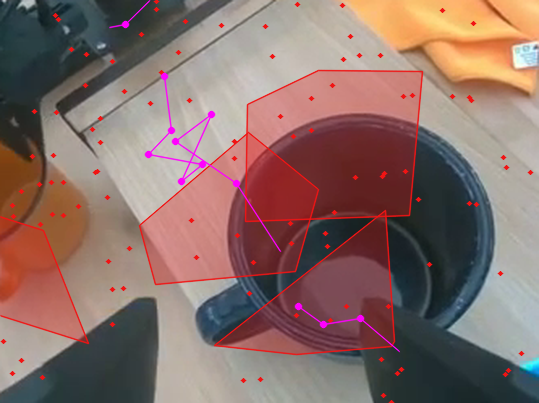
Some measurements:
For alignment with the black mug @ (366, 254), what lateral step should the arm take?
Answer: Right 6.6 centimetres.
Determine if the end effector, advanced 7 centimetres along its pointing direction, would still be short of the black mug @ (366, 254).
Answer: Yes.
